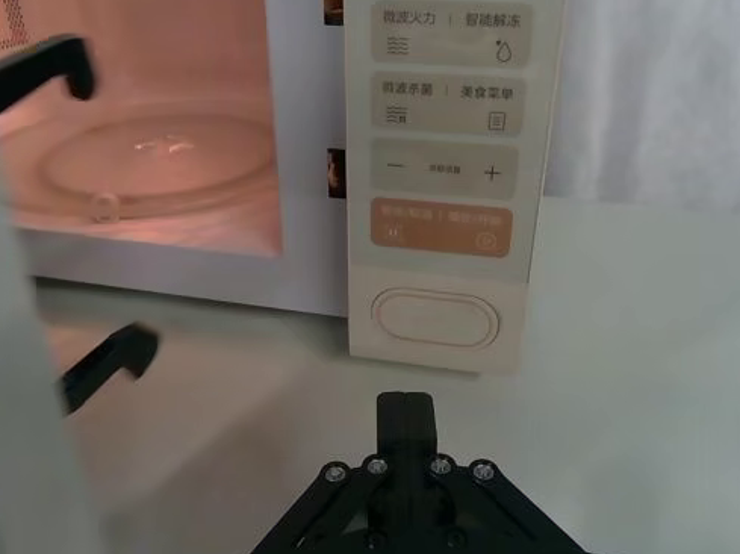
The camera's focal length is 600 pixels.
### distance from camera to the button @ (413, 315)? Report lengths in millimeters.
The button @ (413, 315) sits about 270 millimeters away.

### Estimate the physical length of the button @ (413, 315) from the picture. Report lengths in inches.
close to 2.2 inches

